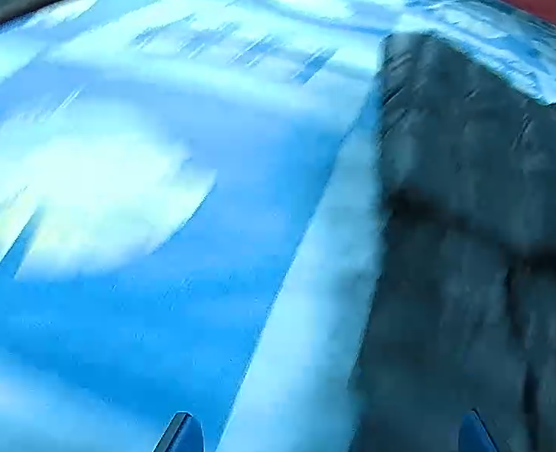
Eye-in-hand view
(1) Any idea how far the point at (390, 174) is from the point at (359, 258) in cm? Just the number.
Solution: 4.2
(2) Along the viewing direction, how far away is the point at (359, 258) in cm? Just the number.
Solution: 21.8
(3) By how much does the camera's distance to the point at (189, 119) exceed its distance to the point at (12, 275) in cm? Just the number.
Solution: 10.9
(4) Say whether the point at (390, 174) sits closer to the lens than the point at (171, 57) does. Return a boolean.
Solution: true
